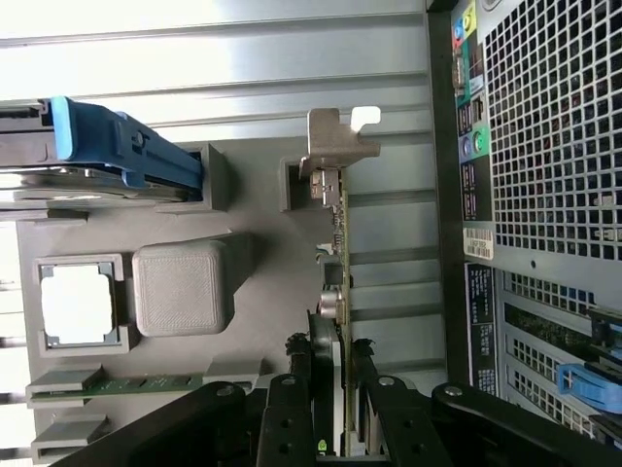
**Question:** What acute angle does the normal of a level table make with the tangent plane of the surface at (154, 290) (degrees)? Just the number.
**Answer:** 87

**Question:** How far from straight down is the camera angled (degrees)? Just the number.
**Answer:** 3

